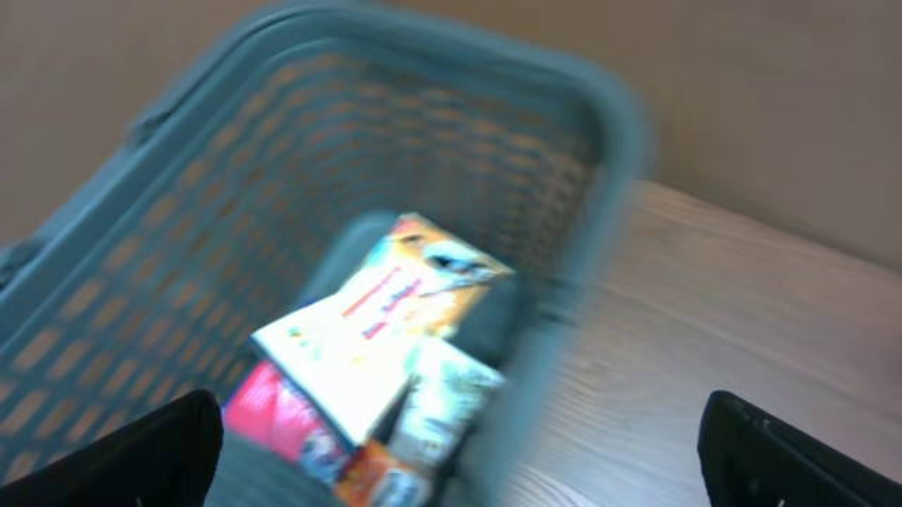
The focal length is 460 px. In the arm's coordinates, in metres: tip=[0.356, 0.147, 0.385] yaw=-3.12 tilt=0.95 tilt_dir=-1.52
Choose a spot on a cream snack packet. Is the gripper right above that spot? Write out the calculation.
Cream snack packet: pixel (455, 382)
Spot straight below the gripper: (462, 483)
Offset right in the image: about -0.006 m
Offset up in the image: about 0.083 m
Image right, in the arm's axes = (cos(yaw), sin(yaw)) = (cos(-3.12), sin(-3.12)) = (-1.000, -0.022)
Image up, in the arm's axes = (-sin(yaw), cos(yaw)) = (0.022, -1.000)
Move = offset right * image right + offset up * image up = -0.006 * (-1.000, -0.022) + 0.083 * (0.022, -1.000) = (0.008, -0.083) m
Goal = tip + move = (0.356, 0.147) + (0.008, -0.083) = (0.364, 0.064) m
Distance to move = sqrt(0.008^2 + (-0.083)^2) = 0.083 m
Lined up (within 0.02 m)? 0.083 >= 0.02, so no
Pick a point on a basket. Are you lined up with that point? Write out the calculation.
Basket: pixel (358, 113)
Spot straight below the gripper: (462, 483)
Offset right in the image: about -0.091 m
Offset up in the image: about 0.286 m
Image right, in the arm's axes = (cos(yaw), sin(yaw)) = (cos(-3.12), sin(-3.12)) = (-1.000, -0.022)
Image up, in the arm's axes = (-sin(yaw), cos(yaw)) = (0.022, -1.000)
Move = offset right * image right + offset up * image up = -0.091 * (-1.000, -0.022) + 0.286 * (0.022, -1.000) = (0.097, -0.284) m
Goal = tip + move = (0.356, 0.147) + (0.097, -0.284) = (0.453, -0.137) m
Distance to move = sqrt(0.097^2 + (-0.284)^2) = 0.300 m
Lined up (within 0.02 m)? 0.300 >= 0.02, so no
